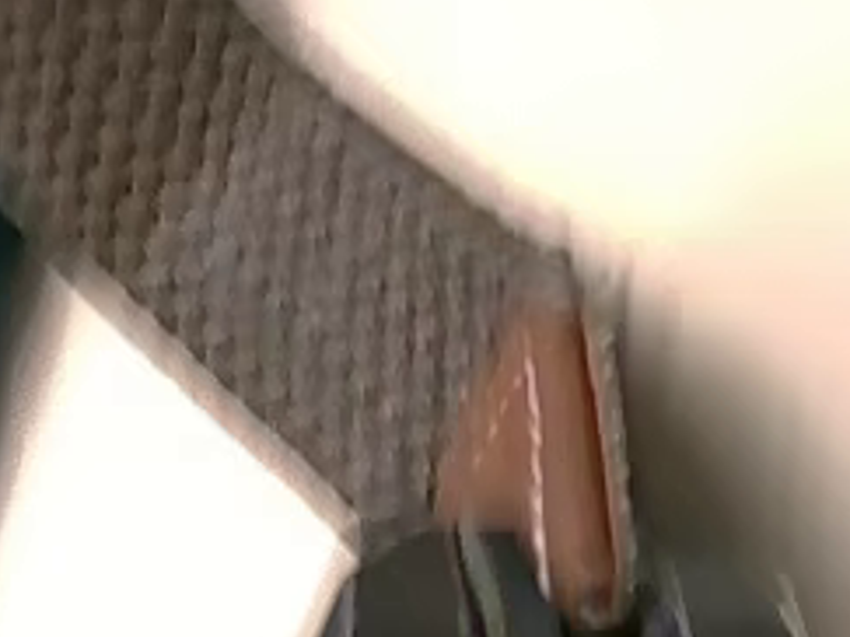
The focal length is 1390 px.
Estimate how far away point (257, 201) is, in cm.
12.2
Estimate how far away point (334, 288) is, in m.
0.116
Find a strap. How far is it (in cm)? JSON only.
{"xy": [425, 358], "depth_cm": 11.1}
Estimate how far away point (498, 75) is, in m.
0.112
